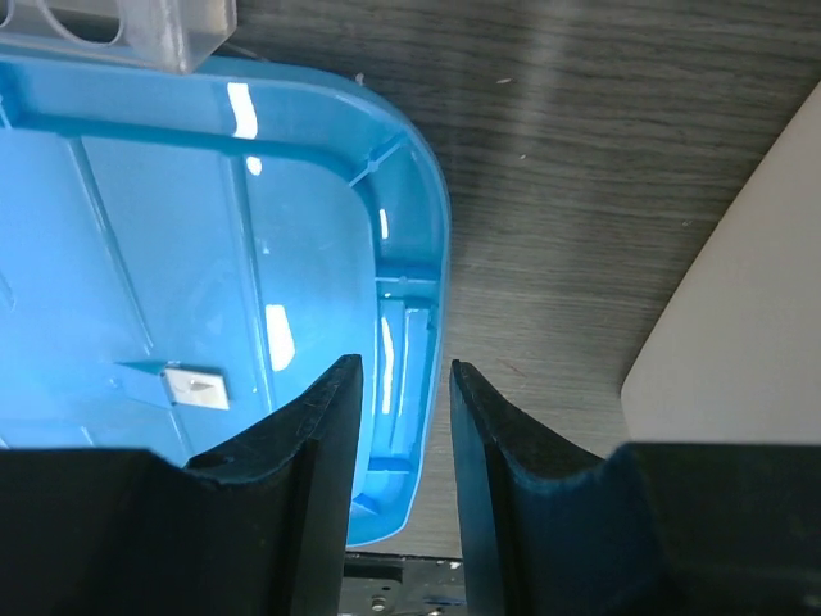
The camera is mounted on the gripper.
Compared with the jaws, is the blue tray @ (235, 221) on the left or the right?
Left
What is the distance between the camera and the blue tray @ (235, 221)?
Around 14.6 cm
